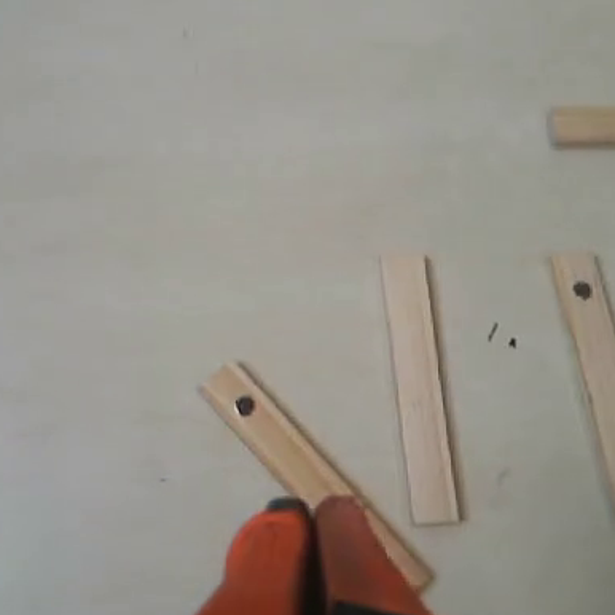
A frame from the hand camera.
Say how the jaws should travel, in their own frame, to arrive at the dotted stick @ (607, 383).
Right: 4.7 inches / down: 2.1 inches / forward: 7.6 inches

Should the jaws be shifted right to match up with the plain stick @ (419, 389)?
Yep

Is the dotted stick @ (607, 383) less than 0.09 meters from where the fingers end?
Nope

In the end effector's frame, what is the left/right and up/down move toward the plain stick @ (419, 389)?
Right: 1.7 inches / down: 2.1 inches

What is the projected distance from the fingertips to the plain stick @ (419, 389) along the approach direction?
About 7.2 inches

